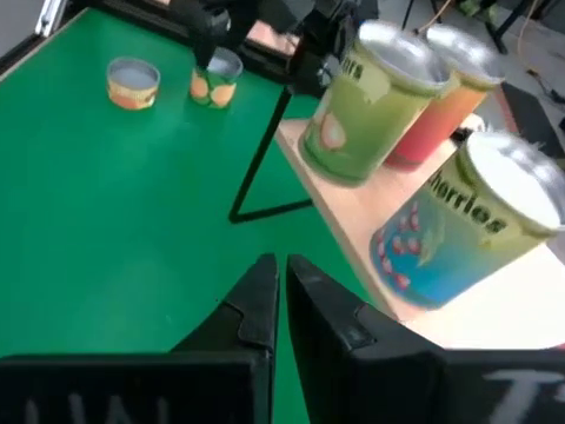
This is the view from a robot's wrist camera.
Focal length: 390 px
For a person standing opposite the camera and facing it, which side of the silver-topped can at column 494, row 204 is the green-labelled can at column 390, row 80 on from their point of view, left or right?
right
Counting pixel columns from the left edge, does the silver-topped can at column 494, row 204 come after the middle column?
yes
